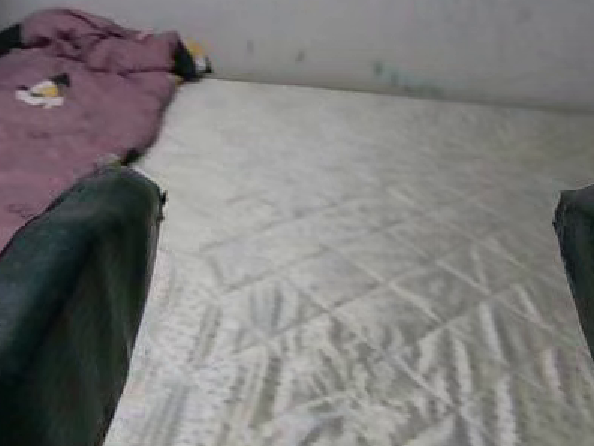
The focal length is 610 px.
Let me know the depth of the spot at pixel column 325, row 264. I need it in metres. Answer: 0.83 m.
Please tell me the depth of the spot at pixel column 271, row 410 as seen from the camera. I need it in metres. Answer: 0.62 m.
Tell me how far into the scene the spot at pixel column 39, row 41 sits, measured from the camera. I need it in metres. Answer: 1.36 m.
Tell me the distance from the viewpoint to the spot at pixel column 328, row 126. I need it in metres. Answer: 1.23 m.
